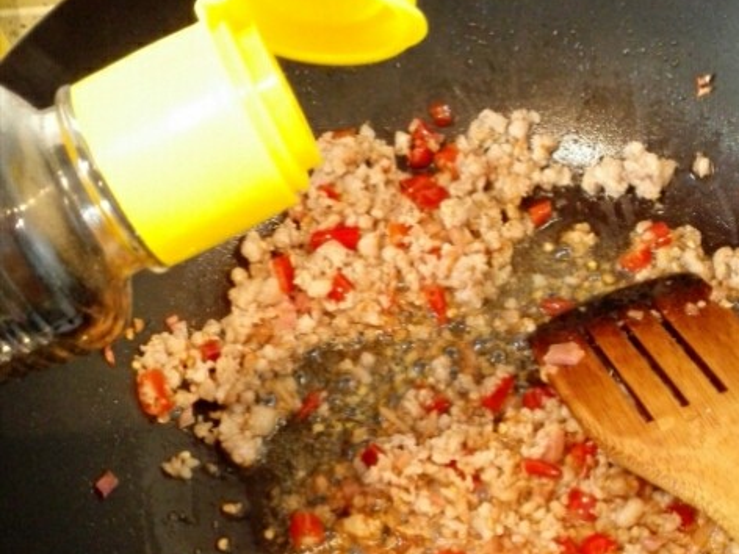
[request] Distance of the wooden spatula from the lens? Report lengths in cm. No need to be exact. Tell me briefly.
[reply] Close to 47 cm.
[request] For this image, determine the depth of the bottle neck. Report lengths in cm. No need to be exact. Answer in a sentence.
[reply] The camera is 36 cm from the bottle neck.
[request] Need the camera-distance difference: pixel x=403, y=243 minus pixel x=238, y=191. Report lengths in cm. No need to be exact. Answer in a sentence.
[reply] It's 19 cm deeper.
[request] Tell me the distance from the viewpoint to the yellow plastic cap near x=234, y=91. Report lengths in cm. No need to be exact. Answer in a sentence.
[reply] The depth is 35 cm.
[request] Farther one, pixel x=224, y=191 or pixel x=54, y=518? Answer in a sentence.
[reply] Pixel x=54, y=518 is the more distant one.
